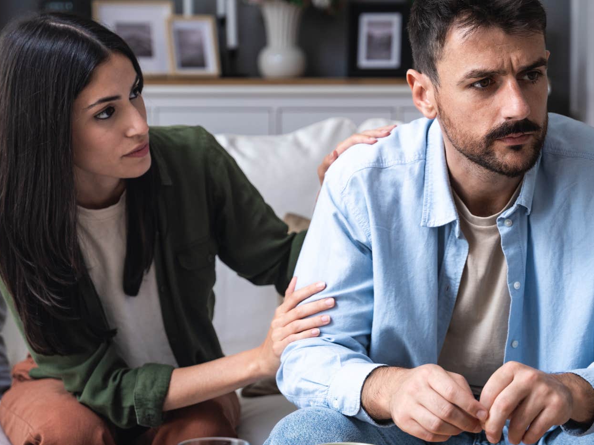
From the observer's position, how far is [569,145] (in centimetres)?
137

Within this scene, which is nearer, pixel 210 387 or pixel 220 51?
pixel 210 387

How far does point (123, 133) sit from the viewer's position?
1438 millimetres

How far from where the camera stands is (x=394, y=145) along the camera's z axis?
1422 mm

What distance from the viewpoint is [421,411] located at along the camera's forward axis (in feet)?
3.48

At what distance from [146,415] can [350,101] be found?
2.57 m

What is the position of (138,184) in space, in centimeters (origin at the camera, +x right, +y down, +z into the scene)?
(-27, -6, 158)

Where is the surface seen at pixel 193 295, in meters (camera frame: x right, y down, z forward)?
(-0.18, 0.13, 1.61)

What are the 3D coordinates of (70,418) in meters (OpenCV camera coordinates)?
(-0.35, 0.31, 1.45)

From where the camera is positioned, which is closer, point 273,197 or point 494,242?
point 494,242

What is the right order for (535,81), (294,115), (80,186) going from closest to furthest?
1. (535,81)
2. (80,186)
3. (294,115)

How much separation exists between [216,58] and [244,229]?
2507mm

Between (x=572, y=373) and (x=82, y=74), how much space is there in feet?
2.78

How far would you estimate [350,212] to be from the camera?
1.35 m

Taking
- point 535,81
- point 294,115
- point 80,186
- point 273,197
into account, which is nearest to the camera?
point 535,81

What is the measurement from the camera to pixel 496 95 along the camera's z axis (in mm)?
1237

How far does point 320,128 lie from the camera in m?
2.20

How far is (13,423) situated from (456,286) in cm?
77

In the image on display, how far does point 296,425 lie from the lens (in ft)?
3.85

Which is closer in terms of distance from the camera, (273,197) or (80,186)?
(80,186)

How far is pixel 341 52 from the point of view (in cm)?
428

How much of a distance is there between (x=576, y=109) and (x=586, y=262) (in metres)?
2.92

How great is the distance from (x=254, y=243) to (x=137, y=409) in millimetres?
365
